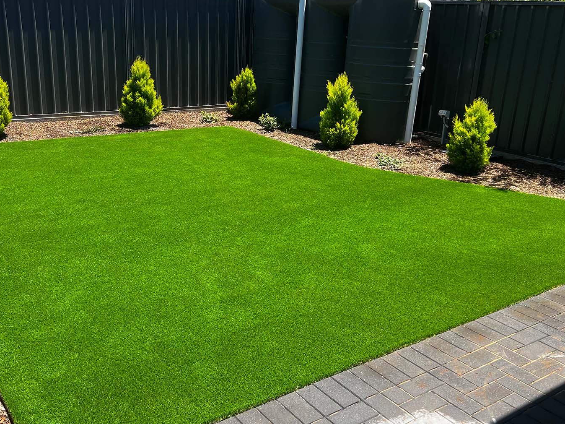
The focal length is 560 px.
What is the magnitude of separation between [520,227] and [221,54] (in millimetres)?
7973

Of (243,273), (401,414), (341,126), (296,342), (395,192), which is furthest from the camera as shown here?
(341,126)

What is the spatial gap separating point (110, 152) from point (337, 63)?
4476mm

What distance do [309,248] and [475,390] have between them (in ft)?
7.74

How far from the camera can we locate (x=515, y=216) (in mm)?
7021

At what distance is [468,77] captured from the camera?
985 centimetres

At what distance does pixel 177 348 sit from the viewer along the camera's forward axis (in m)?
3.88

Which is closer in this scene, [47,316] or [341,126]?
[47,316]

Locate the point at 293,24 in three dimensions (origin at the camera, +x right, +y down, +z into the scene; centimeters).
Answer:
(20, -369, 1107)

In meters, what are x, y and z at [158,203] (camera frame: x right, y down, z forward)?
(-1.51, -0.10, 6.75)

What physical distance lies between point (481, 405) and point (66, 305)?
3.06 metres

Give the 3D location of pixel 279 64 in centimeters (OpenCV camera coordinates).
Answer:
(-6, -296, 1131)

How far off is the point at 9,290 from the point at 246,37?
9.40m

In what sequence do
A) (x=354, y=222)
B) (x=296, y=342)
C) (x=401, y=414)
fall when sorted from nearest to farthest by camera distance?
1. (x=401, y=414)
2. (x=296, y=342)
3. (x=354, y=222)

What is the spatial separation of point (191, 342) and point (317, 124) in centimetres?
754

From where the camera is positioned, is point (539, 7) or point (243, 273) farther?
point (539, 7)

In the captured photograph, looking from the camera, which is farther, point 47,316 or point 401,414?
point 47,316

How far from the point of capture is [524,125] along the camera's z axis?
924 cm

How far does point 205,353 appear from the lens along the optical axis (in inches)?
152

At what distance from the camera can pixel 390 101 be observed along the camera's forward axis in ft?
32.5

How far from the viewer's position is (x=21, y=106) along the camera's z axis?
1031cm

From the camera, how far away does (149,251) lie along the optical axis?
5405mm

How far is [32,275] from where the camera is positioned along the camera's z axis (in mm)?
4757
